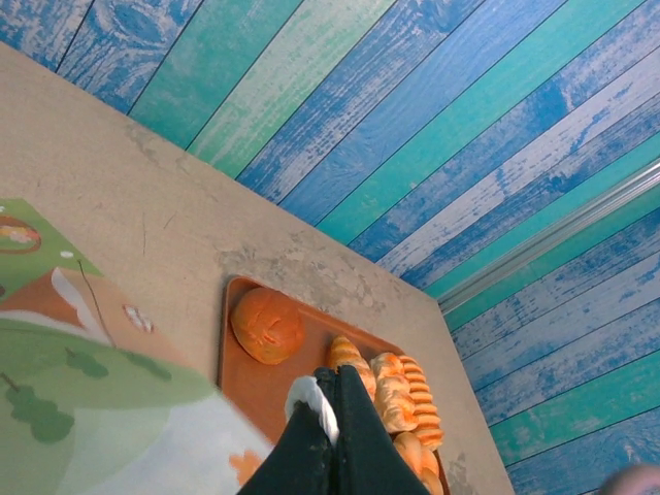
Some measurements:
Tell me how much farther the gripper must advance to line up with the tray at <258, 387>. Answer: 10.0in.
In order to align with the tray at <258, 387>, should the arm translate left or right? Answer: Left.
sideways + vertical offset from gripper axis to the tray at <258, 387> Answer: 3.3in left, then 10.4in down.
